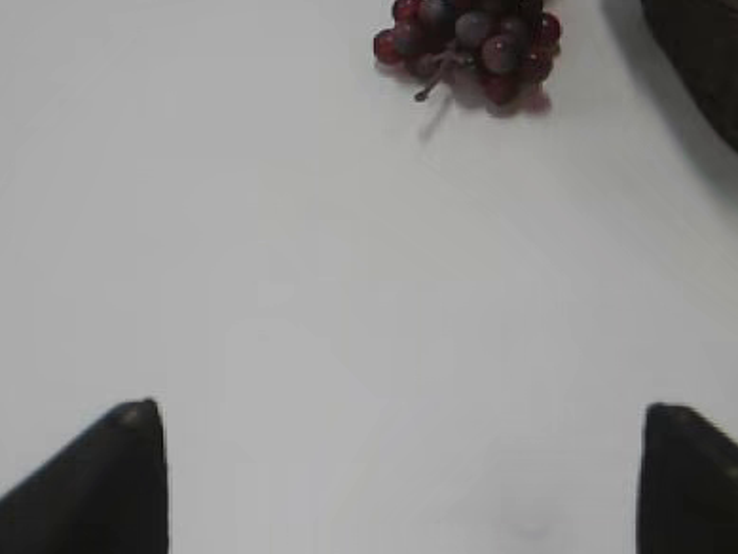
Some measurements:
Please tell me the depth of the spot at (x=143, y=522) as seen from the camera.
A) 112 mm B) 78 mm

A)

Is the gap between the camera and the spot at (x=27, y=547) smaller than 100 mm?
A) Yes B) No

A)

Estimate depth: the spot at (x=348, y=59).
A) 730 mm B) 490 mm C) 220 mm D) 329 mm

B)

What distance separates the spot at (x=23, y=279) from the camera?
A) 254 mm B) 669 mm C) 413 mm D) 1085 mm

C)

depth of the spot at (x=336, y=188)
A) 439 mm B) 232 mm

A)

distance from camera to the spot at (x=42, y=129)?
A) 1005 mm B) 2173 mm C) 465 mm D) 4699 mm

C)

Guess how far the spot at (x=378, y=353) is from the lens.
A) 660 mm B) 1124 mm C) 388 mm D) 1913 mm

C)

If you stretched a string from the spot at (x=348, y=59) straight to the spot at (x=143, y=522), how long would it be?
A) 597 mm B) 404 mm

B)

